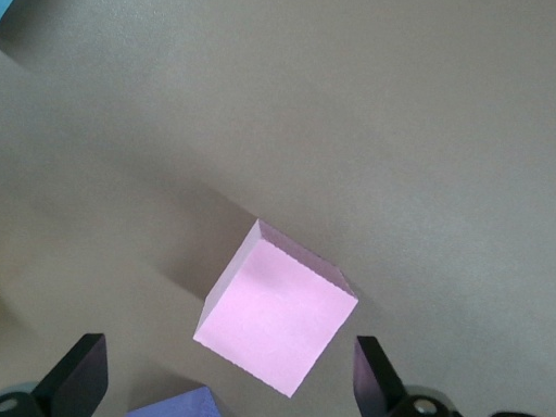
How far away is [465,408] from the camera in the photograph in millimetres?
289

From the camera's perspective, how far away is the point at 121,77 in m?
0.248

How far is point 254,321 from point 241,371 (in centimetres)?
8.5

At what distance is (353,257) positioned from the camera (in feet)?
0.887

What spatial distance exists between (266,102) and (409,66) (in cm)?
8.8

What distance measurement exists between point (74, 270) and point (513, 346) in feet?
0.951

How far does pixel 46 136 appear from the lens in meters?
0.251

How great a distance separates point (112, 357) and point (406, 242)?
0.206m

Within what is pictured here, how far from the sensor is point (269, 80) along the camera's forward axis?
0.826 ft

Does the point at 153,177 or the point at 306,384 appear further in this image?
the point at 306,384

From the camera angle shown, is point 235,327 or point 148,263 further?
point 148,263

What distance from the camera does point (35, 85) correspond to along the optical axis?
0.247 metres

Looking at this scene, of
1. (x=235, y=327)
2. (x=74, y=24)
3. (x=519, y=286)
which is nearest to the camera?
(x=235, y=327)

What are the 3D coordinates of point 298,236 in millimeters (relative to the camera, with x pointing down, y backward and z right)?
(17, -267, 12)

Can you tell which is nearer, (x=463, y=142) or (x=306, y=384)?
(x=463, y=142)

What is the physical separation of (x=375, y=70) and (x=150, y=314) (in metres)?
0.208

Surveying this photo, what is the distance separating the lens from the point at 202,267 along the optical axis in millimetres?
268

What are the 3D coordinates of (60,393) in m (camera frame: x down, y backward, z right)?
(0.052, -0.115, -0.061)

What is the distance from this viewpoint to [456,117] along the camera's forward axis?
0.259 m

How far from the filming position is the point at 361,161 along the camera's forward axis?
0.261 m

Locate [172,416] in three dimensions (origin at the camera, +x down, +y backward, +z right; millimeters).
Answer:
(129, -259, -66)

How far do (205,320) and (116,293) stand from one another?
0.289ft

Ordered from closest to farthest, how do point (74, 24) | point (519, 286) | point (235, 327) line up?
point (235, 327) → point (74, 24) → point (519, 286)
